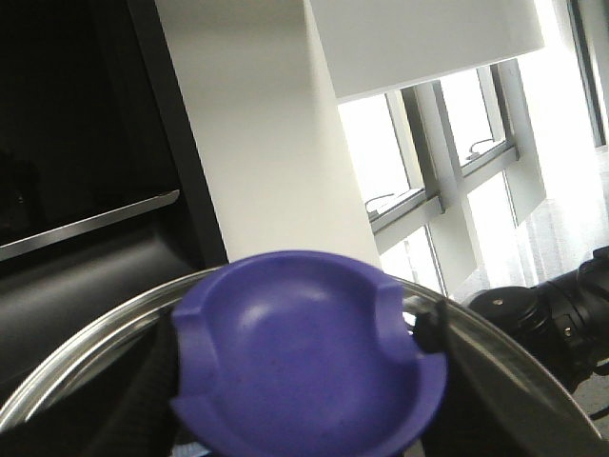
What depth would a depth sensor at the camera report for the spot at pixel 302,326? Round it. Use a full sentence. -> From the viewpoint of this photo, the spot at pixel 302,326 is 12 cm away.
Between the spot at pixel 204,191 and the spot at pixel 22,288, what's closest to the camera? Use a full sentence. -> For the spot at pixel 204,191 versus the spot at pixel 22,288, closer to the camera is the spot at pixel 22,288.
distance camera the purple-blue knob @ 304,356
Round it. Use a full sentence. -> The camera is separated from the purple-blue knob @ 304,356 by 11 cm.
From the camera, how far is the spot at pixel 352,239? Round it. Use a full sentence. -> The distance between the lens and the spot at pixel 352,239 is 85 cm.
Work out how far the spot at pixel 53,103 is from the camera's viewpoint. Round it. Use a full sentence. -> Looking through the camera, the spot at pixel 53,103 is about 48 cm away.
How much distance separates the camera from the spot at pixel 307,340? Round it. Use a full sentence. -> The range from the camera to the spot at pixel 307,340 is 11 cm.
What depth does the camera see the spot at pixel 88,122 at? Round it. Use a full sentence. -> Relative to the camera, the spot at pixel 88,122 sits at a depth of 50 cm.
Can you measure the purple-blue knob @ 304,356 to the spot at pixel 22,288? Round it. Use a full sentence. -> distance from the purple-blue knob @ 304,356 to the spot at pixel 22,288 is roughly 42 cm
